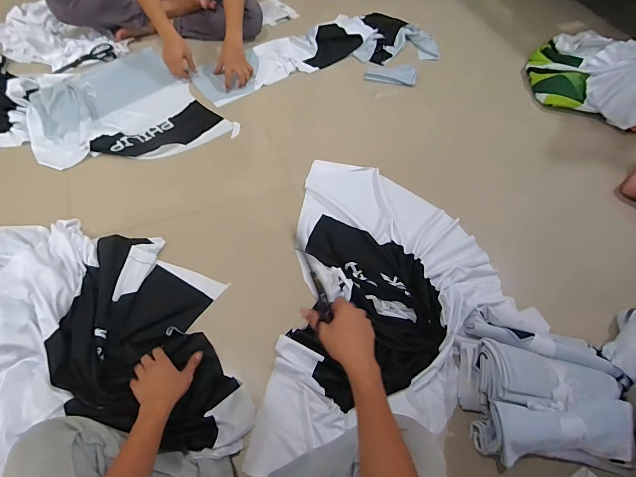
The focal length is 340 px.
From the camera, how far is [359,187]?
1.00 m

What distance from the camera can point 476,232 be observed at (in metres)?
1.54

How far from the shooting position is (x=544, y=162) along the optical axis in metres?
1.27

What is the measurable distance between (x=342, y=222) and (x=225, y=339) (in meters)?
0.43

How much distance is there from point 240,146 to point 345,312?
73.9 centimetres

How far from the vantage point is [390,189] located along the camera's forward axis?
100.9 centimetres

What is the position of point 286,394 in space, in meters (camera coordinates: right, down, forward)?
(-0.067, 0.325, 0.682)

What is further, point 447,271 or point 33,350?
point 447,271

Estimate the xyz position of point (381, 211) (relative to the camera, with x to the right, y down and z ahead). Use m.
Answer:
(0.174, -0.073, 0.956)

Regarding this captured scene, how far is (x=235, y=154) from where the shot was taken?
3.466ft

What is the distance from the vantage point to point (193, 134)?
1062 mm

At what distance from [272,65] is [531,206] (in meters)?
1.10

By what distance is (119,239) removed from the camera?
0.82 m

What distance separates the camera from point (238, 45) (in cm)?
117.2

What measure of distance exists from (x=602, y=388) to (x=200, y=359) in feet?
2.69

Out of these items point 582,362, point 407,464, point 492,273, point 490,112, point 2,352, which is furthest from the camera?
point 490,112

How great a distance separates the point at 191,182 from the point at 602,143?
1.27m

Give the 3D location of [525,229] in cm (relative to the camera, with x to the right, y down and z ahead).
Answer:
(79.2, -2.9, 132.8)

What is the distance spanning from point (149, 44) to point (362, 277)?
119.5 centimetres

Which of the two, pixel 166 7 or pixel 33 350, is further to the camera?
pixel 166 7

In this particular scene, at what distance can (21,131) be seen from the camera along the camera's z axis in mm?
978

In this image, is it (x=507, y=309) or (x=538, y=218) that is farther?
(x=538, y=218)

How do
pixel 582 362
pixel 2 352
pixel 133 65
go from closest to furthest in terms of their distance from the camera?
pixel 2 352 < pixel 582 362 < pixel 133 65
